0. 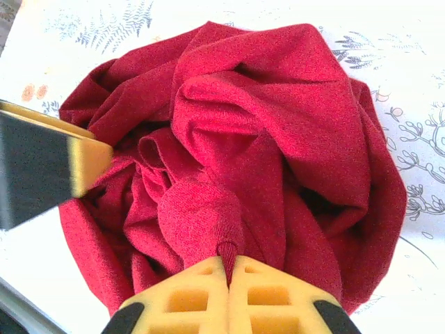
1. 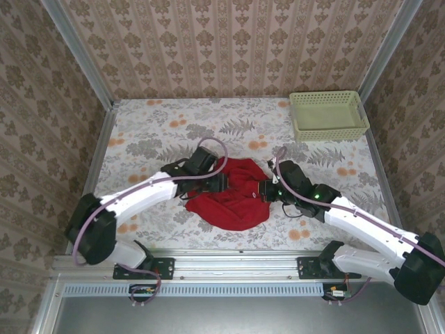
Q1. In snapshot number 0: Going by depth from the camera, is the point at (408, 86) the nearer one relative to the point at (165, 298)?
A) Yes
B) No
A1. B) No

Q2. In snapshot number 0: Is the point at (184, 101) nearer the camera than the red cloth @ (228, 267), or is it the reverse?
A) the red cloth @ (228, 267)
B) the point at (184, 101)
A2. A) the red cloth @ (228, 267)

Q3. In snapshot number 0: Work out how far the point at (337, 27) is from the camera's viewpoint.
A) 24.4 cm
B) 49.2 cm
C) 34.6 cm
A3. A) 24.4 cm

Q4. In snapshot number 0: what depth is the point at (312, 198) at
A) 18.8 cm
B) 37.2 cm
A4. A) 18.8 cm

